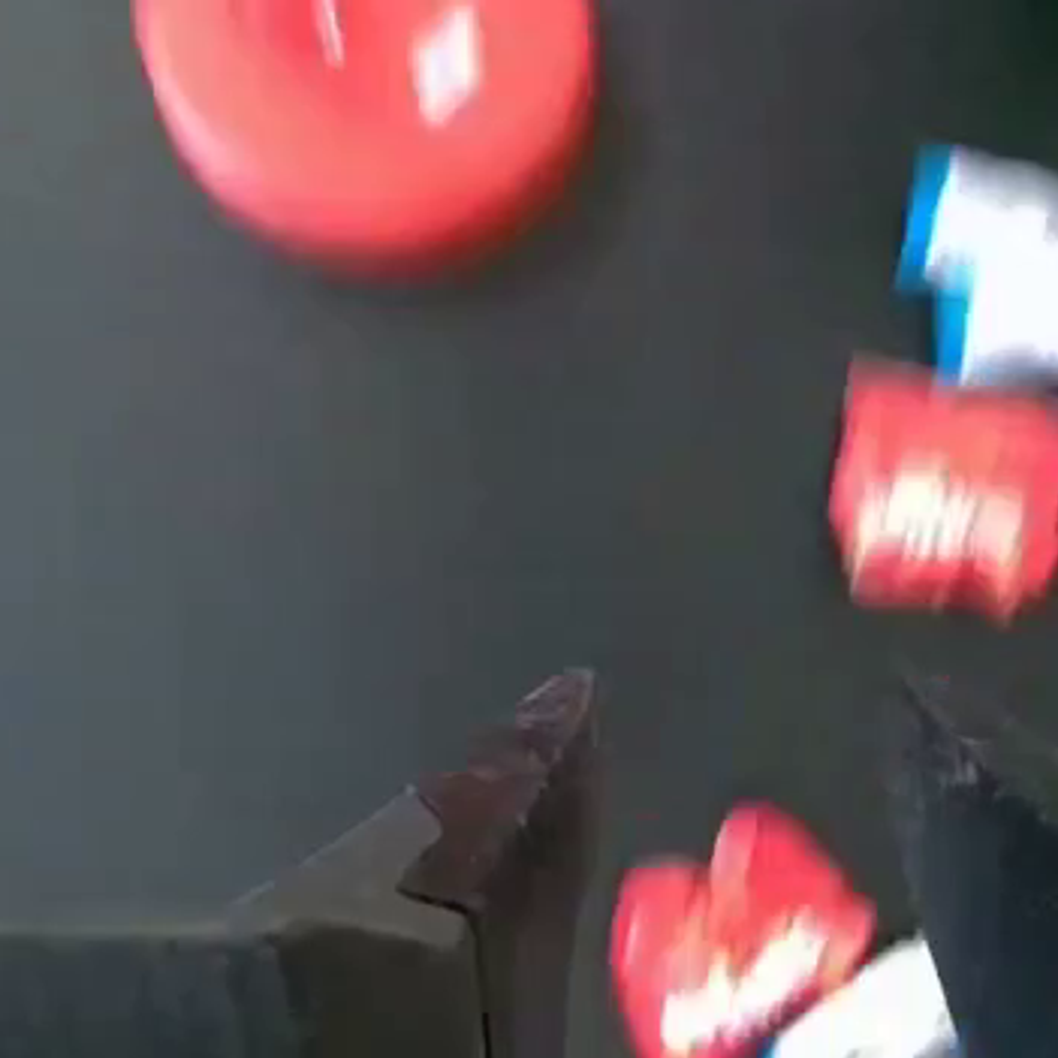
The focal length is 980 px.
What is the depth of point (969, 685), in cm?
33.9
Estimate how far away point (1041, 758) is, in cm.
8.3
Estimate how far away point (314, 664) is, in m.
0.317
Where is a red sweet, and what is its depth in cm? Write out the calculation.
Position in the image: (736, 941)
Edges: (623, 1020), (824, 852)
Apparent span = sqrt((824 - 623)^2 + (1020 - 852)^2) = 262 px
Real span ≈ 8.3 cm
Distance from the camera = focal length * real span / apparent span = 980 * 8.3 / 262 = 31.0 cm
